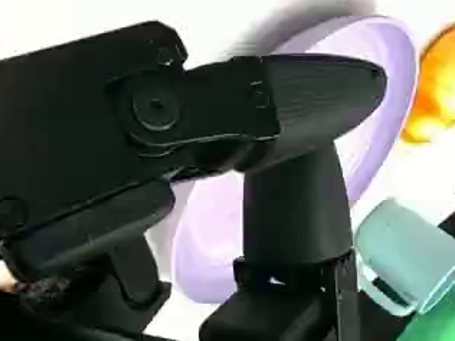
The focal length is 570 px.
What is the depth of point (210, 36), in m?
0.234
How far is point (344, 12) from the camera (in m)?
0.296
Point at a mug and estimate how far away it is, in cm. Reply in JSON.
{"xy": [402, 249], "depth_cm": 53.5}
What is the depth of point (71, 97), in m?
0.071
